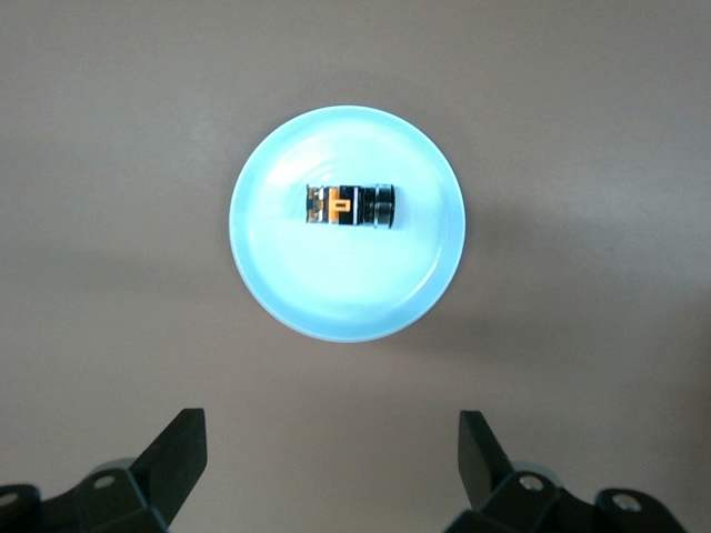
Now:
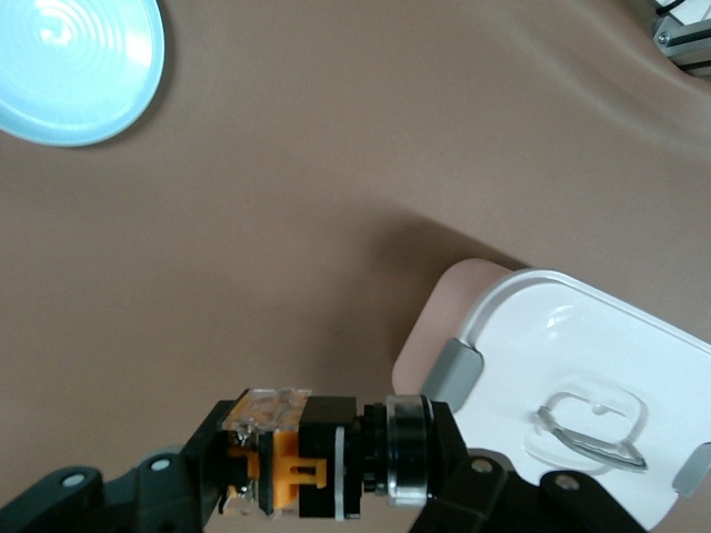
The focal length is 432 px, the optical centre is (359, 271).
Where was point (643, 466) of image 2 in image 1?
out of view
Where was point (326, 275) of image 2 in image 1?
[672, 394]
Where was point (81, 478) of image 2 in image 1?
on the gripper
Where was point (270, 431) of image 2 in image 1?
moved
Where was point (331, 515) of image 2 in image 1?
moved
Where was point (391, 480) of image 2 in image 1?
moved
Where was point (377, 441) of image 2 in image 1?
moved
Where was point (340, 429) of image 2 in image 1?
moved
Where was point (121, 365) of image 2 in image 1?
out of view
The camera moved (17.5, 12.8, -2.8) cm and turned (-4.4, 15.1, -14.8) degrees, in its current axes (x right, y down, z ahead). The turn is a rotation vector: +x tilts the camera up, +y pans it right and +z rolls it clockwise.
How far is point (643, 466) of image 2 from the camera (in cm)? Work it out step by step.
Match in image 1: out of view, so can't triangulate
Depth by eye ≈ 38.8 cm
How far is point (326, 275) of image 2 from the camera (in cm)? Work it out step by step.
Match in image 1: (672, 394)
Lens distortion: small
Without the rotation = (672, 394) rotated by (4.4, -15.1, 14.8) degrees = (490, 397)
Disparity in x = 490 − 326 = 164 px
Pixels from centre = 490 − 359 = 131 px
Depth = (focal length × move right − pixels from centre × move ahead) / disparity = (432 × 17.5 − 131 × (-2.8)) / 164 = (7560 − (-366.8)) / 164 = 7926.8 / 164 = 48.3 cm
